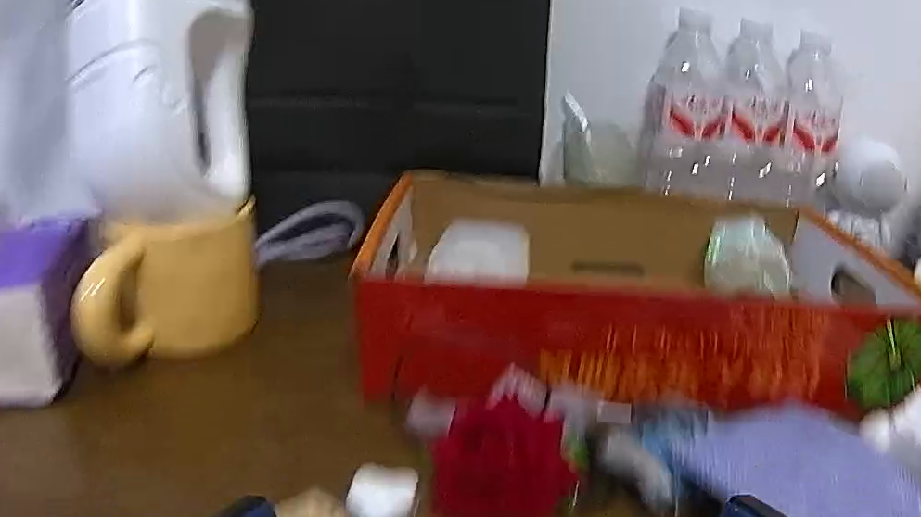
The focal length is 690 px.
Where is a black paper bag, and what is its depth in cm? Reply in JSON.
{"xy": [406, 27], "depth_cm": 50.3}
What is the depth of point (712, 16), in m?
0.562
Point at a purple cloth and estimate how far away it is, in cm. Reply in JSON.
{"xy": [828, 481], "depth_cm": 23.4}
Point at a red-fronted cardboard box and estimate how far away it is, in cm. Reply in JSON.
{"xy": [643, 351], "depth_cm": 32.8}
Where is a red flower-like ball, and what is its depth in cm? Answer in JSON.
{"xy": [504, 476], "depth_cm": 25.0}
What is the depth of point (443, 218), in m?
0.525
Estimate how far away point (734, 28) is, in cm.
59.8
